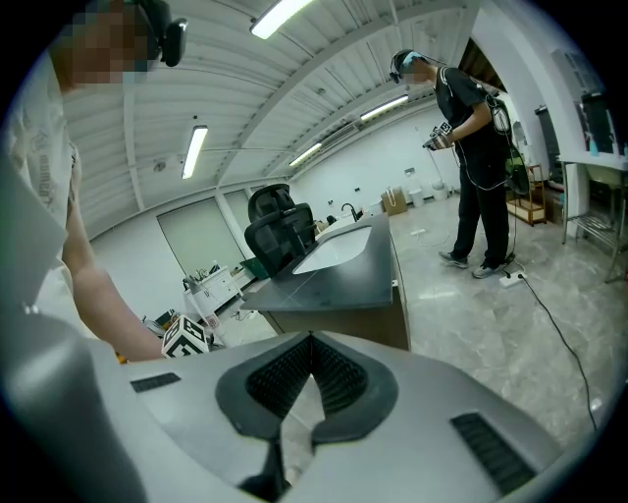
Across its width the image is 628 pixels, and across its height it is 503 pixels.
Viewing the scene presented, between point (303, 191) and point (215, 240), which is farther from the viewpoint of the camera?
point (303, 191)

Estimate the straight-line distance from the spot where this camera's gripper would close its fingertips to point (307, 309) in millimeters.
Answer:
210

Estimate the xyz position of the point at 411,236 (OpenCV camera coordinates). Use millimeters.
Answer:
(1614, -332, 2166)

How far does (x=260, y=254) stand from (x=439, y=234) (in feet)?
7.976

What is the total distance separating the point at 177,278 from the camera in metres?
2.408

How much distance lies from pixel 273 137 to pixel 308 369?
12.884ft

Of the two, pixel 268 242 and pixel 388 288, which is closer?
pixel 388 288

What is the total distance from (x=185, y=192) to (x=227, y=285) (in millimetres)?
2344

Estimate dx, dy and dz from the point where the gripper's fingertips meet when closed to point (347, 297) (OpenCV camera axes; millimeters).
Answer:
(74, 26, 173)

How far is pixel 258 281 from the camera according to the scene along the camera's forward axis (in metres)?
3.588

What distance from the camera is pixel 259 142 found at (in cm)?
268.9

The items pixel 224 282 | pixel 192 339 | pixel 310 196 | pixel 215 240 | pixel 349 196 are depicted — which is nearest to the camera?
pixel 192 339

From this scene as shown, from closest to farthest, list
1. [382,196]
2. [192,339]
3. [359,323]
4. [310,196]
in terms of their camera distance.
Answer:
1. [192,339]
2. [359,323]
3. [382,196]
4. [310,196]

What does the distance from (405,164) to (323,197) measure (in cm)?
293.6

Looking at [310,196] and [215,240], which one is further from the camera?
[310,196]

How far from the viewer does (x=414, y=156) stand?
3.252 meters

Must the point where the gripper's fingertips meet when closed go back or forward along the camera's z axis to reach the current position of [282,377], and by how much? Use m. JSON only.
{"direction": "back", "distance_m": 0.039}

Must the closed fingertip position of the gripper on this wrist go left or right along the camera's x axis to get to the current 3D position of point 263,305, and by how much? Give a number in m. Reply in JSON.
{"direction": "left", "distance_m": 0.140}

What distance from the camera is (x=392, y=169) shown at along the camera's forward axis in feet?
12.293

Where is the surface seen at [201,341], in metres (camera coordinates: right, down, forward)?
(-0.204, 0.155, 0.211)

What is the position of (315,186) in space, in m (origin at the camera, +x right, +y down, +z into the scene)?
(0.076, -2.574, 5.123)

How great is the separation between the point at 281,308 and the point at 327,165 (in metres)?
5.405

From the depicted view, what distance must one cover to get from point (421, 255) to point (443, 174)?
138.71 inches

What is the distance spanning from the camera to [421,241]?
1.887 m

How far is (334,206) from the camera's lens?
518.6cm

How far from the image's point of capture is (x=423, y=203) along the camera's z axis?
3554 mm

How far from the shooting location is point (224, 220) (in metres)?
3.458
